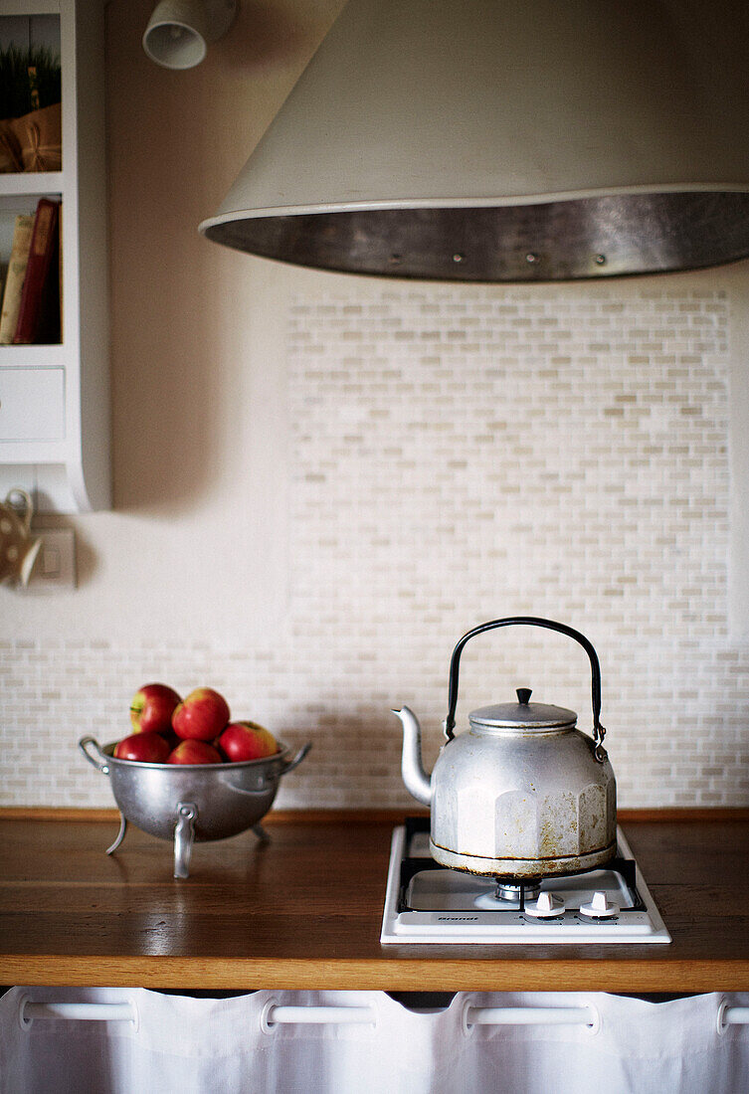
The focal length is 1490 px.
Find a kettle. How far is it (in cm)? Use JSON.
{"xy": [517, 783], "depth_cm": 156.0}
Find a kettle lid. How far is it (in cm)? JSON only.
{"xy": [523, 714], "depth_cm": 161.2}
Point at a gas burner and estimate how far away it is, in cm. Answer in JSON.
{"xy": [514, 900], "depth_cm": 161.9}
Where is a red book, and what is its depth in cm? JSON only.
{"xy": [42, 280], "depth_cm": 184.2}
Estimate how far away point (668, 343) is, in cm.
196.1
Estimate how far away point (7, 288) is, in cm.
185.5
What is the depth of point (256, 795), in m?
1.771
